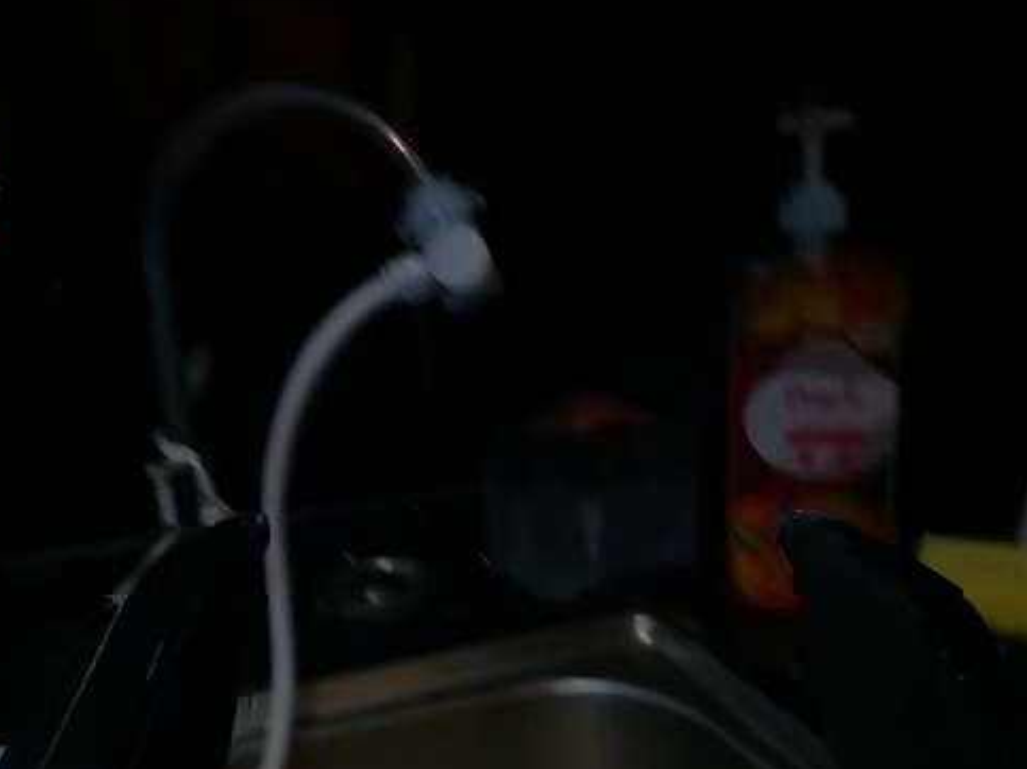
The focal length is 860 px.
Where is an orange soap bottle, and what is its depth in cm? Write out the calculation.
Position in the image: (817, 425)
Opposite edges: (733, 357), (898, 364)
Size in pixels = √((898 - 733)² + (364 - 357)²) = 165 px
Physical size ≈ 8.1 cm
Distance = focal length × physical size / size in pixels = 860 × 8.1 / 165 = 42.2 cm
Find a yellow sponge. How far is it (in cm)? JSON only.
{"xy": [998, 578], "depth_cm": 43.8}
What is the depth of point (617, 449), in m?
0.518
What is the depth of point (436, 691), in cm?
48.0
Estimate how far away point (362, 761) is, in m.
0.463
